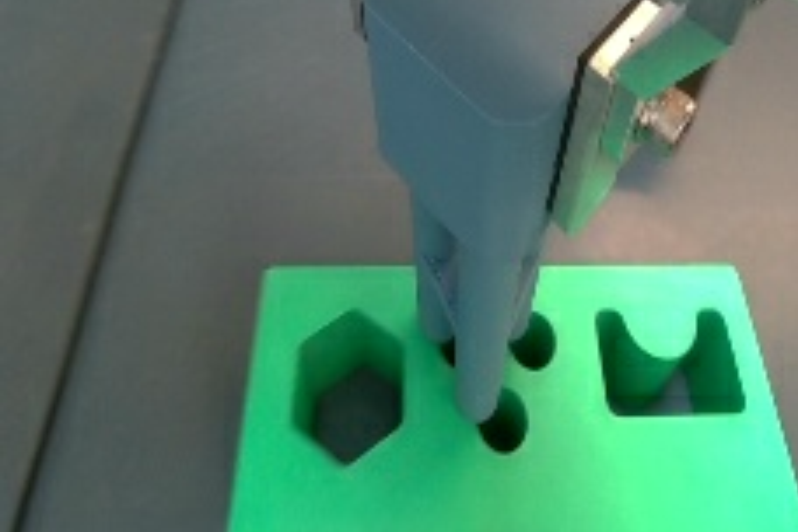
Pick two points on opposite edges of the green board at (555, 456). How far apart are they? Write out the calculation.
Physical size ≈ 22.7 cm
Edge pixels: (239, 456), (785, 456)
Size in the image = 785 − 239 = 546 px
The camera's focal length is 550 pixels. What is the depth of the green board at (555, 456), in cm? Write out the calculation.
Depth = focal length × physical size ÷ size in the image = 550 × 22.7 ÷ 546 = 22.9 cm
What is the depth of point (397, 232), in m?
0.330
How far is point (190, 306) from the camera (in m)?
0.307
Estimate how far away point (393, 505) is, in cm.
21.7
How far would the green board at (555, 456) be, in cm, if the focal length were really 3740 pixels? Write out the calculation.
Depth = focal length × physical size ÷ size in the image = 3740 × 22.7 ÷ 546 = 155.5 cm
